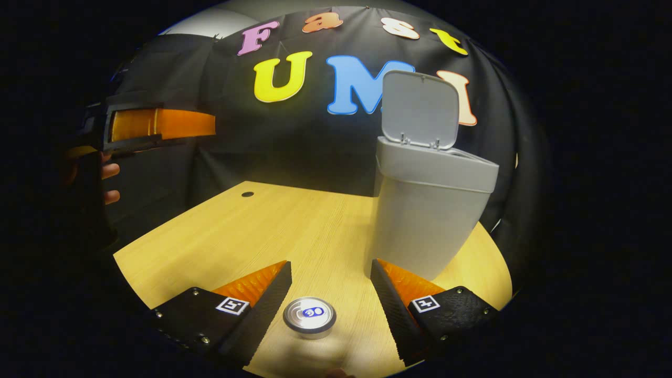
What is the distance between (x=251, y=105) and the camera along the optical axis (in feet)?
1.927

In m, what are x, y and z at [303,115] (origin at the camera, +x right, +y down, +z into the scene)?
(-0.113, -0.343, 0.581)

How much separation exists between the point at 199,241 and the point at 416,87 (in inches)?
27.81

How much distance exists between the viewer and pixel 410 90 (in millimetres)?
278

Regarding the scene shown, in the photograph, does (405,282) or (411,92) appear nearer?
(405,282)

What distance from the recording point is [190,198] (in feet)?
2.445

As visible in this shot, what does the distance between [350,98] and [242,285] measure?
0.651 meters

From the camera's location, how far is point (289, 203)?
57.5 cm

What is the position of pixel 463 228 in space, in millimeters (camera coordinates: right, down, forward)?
(215, 65, 205)

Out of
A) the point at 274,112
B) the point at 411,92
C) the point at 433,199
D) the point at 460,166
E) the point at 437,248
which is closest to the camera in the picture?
the point at 460,166

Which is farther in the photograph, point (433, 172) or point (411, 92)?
point (411, 92)

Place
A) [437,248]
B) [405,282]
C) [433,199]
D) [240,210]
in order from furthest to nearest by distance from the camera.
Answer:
[240,210], [437,248], [433,199], [405,282]

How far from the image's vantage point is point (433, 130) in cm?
31.9

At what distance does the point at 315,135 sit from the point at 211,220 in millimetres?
514

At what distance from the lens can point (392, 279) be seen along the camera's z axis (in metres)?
0.104

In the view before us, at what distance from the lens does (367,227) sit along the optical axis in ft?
1.533

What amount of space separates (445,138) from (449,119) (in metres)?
0.056

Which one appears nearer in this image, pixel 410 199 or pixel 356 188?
pixel 410 199

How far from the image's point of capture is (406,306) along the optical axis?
0.223 feet

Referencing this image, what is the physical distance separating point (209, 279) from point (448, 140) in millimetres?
661

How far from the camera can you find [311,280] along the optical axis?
0.286 metres

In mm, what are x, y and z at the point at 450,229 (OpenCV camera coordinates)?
(186, 64, 209)

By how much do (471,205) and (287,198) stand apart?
0.572 m
